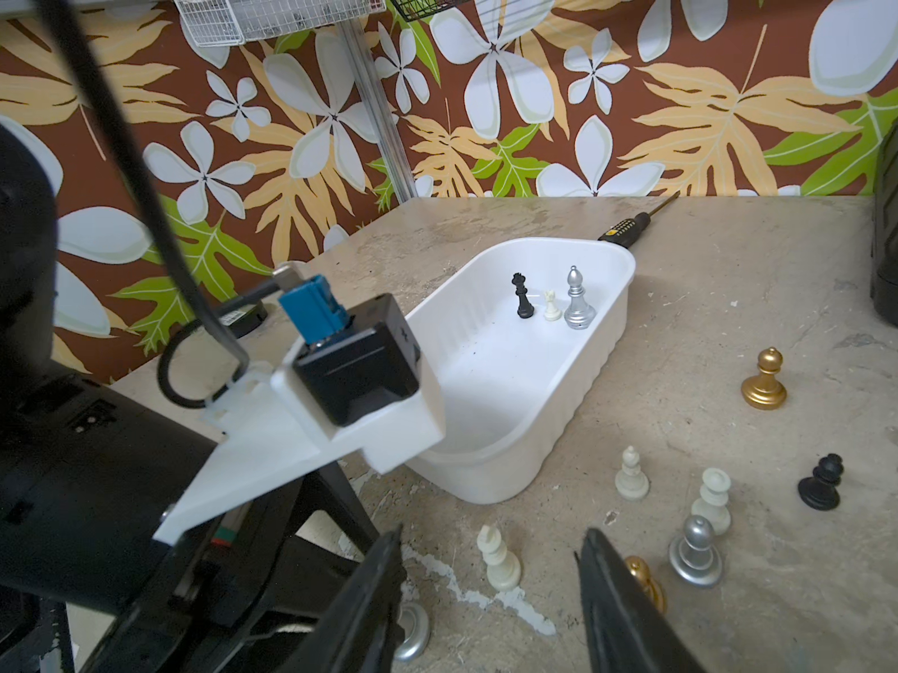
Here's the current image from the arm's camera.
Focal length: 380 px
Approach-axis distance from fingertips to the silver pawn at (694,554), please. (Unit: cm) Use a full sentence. The forward distance from the fingertips along the gripper's pointing direction to the silver pawn at (694,554) is 6.1 cm.
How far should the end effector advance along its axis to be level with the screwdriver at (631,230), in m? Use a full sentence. In the gripper's forward direction, the gap from the tips to the screwdriver at (631,230) measures 0.390 m.
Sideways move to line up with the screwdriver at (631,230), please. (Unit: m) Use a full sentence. Seen from the wrist camera, the screwdriver at (631,230) is offset from the fingertips by 0.165 m to the right.
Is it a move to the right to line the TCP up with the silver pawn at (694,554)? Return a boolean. true
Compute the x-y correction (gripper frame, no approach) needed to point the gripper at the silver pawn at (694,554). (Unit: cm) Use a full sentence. To center the silver pawn at (694,554) on the tool axis, the gripper moves 10.1 cm to the right and 8.7 cm down.
